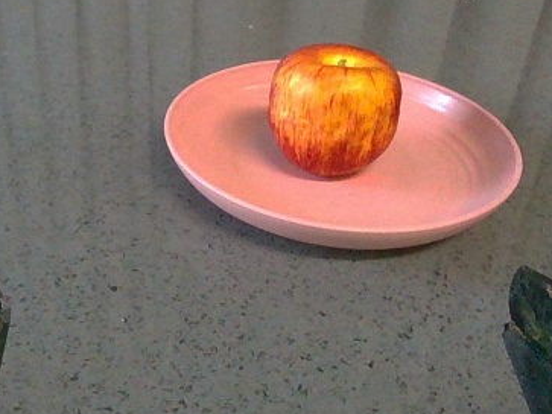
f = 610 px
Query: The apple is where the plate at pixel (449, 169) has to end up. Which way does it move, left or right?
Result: Left.
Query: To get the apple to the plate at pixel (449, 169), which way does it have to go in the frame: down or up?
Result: Down.
